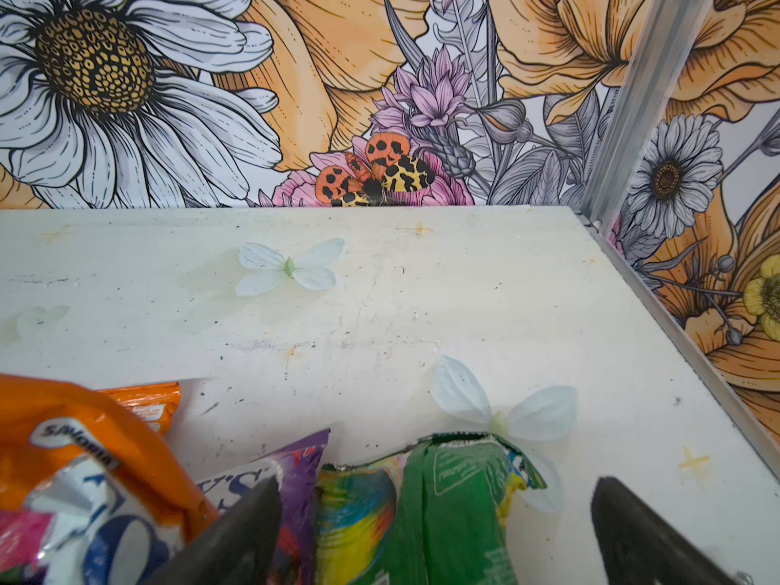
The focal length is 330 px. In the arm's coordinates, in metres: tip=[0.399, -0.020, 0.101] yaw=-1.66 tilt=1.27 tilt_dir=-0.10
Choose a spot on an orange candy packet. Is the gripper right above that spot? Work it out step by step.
Orange candy packet: pixel (74, 459)
Going straight down, the gripper lands at: (430, 532)
Offset right in the picture ≈ -0.103 m
Offset up in the picture ≈ 0.008 m
Picture right, in the arm's axes = (cos(yaw), sin(yaw)) = (cos(-1.66), sin(-1.66)) = (-0.089, -0.996)
Picture up, in the arm's axes = (-sin(yaw), cos(yaw)) = (0.996, -0.089)
Move = offset right × picture right + offset up × picture up = -0.103 × (-0.089, -0.996) + 0.008 × (0.996, -0.089) = (0.017, 0.102) m
Target = tip + move = (0.399, -0.020) + (0.017, 0.102) = (0.416, 0.082) m
Length of the move = √(0.017² + 0.102²) = 0.103 m
Lined up (within 0.02 m)? 0.103 ≥ 0.02, so no
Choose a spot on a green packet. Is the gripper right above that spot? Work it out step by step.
Green packet: pixel (412, 510)
Going straight down, the gripper lands at: (430, 532)
Offset right in the picture ≈ -0.007 m
Offset up in the picture ≈ 0.009 m
Picture right, in the arm's axes = (cos(yaw), sin(yaw)) = (cos(-1.66), sin(-1.66)) = (-0.089, -0.996)
Picture up, in the arm's axes = (-sin(yaw), cos(yaw)) = (0.996, -0.089)
Move = offset right × picture right + offset up × picture up = -0.007 × (-0.089, -0.996) + 0.009 × (0.996, -0.089) = (0.010, 0.006) m
Target = tip + move = (0.399, -0.020) + (0.010, 0.006) = (0.409, -0.014) m
Length of the move = √(0.010² + 0.006²) = 0.012 m
Lined up (within 0.02 m)? 0.012 < 0.02, so yes
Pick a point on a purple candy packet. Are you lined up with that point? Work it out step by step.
Purple candy packet: pixel (292, 464)
Going straight down, the gripper lands at: (430, 532)
Offset right in the picture ≈ -0.070 m
Offset up in the picture ≈ 0.037 m
Picture right, in the arm's axes = (cos(yaw), sin(yaw)) = (cos(-1.66), sin(-1.66)) = (-0.089, -0.996)
Picture up, in the arm's axes = (-sin(yaw), cos(yaw)) = (0.996, -0.089)
Move = offset right × picture right + offset up × picture up = -0.070 × (-0.089, -0.996) + 0.037 × (0.996, -0.089) = (0.043, 0.066) m
Target = tip + move = (0.399, -0.020) + (0.043, 0.066) = (0.442, 0.046) m
Length of the move = √(0.043² + 0.066²) = 0.079 m
Lined up (within 0.02 m)? 0.079 ≥ 0.02, so no
